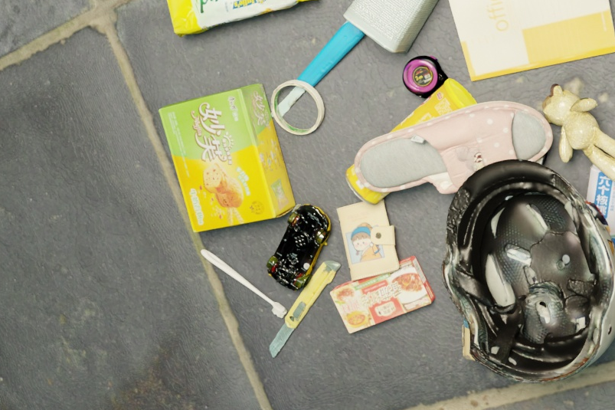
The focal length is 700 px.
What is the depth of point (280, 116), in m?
1.073
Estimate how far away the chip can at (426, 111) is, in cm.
101.4
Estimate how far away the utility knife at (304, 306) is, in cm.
115.3
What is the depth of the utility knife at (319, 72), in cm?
106.8
